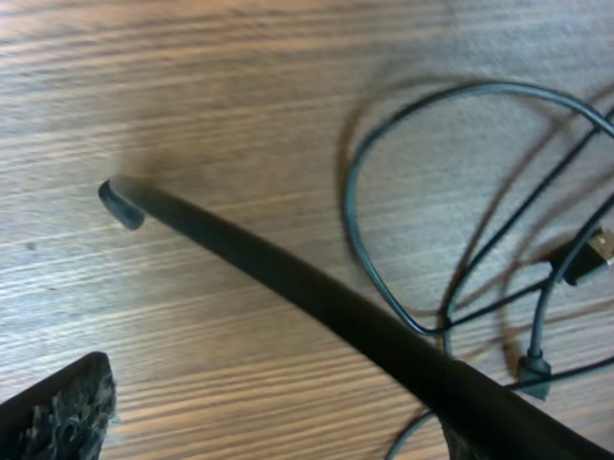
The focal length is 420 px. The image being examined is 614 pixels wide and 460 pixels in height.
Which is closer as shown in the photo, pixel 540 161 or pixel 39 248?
pixel 39 248

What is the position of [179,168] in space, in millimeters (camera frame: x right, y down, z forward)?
(-39, -19, 126)

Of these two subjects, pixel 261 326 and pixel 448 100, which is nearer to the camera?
pixel 448 100

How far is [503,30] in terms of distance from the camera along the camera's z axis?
0.13m

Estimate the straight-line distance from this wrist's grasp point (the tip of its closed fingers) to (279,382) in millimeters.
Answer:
95

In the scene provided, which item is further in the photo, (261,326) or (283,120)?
(261,326)

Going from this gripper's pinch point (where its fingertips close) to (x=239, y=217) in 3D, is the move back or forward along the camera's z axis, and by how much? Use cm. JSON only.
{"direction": "forward", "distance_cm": 4.5}

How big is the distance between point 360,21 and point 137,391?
0.16 meters

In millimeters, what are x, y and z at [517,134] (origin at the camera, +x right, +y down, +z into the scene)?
(76, -35, 155)

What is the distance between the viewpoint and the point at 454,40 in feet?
0.43

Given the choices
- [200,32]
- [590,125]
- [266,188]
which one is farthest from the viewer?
[590,125]

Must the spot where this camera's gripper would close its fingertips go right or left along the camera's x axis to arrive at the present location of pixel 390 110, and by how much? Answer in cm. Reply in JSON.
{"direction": "right", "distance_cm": 3.4}

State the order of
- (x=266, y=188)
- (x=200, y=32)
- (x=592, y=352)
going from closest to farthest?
(x=200, y=32)
(x=266, y=188)
(x=592, y=352)

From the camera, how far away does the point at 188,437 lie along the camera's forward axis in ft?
0.61

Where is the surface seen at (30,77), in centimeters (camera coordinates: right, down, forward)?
(-7.2, -4.0, 10.3)

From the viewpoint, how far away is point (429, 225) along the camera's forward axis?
164 millimetres

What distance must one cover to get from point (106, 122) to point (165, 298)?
0.07 m

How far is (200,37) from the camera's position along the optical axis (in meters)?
0.11

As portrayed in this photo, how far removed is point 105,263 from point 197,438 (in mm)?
102

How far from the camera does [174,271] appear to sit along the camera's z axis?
0.468ft

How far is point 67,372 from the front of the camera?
77 mm

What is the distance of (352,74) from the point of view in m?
0.13

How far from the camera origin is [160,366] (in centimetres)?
16.1

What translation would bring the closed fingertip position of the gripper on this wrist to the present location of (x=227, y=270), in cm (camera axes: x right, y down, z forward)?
(-2.2, -1.9, 5.3)

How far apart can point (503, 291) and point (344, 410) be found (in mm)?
95

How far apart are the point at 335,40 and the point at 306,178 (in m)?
0.04

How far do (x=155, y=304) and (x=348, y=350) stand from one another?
0.09 metres
